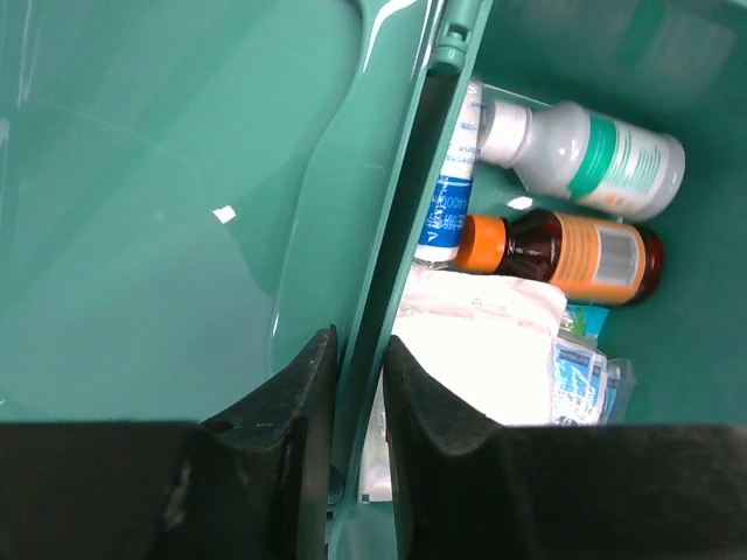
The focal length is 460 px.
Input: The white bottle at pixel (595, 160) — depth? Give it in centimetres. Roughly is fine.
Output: 20 centimetres from the camera.
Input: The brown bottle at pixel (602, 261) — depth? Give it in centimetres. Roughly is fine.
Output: 22 centimetres from the camera.
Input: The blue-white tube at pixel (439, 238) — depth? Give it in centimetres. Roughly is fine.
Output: 21 centimetres from the camera.
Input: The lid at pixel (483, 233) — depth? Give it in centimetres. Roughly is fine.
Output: 22 centimetres from the camera.
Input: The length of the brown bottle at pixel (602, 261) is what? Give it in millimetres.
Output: Approximately 102 millimetres.
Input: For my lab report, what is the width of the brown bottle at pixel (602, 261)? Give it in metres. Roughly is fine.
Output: roughly 0.03 metres
